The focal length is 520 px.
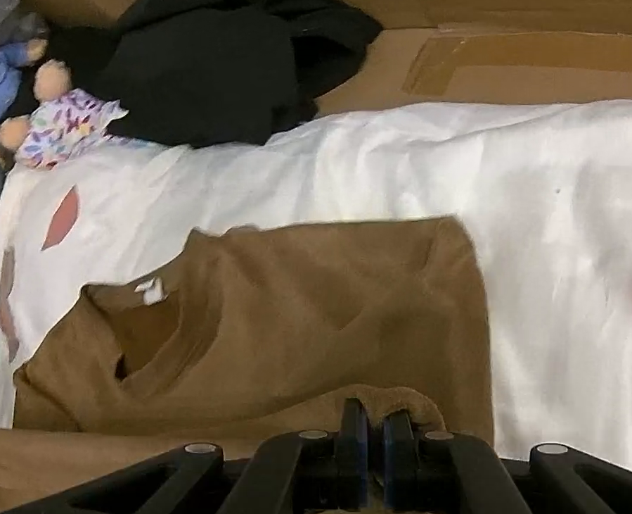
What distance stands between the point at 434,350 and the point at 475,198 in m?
0.083

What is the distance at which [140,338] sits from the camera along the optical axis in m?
0.411

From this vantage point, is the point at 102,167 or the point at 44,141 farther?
the point at 44,141

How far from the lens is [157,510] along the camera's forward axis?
0.066 m

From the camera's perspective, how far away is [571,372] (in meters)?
0.181

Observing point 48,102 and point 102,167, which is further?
point 48,102

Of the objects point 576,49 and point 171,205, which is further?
point 171,205

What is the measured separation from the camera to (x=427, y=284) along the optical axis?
213mm

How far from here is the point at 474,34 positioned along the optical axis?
33.1 centimetres

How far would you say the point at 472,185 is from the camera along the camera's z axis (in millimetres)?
246

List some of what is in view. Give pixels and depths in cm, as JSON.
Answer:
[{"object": "sheet", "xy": [595, 205], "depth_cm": 19.9}, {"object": "black garment", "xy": [229, 50], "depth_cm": 40.2}]

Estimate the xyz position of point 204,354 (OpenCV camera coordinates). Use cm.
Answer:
(-7.2, 6.2, 32.8)

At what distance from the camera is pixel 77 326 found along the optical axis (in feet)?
1.530

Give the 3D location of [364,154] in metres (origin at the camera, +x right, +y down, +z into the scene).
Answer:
(0.028, -0.061, 0.307)

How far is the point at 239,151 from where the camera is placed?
0.415 meters

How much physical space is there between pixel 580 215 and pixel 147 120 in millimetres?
415

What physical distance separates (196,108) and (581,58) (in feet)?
0.986

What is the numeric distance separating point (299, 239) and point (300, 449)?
0.204 meters
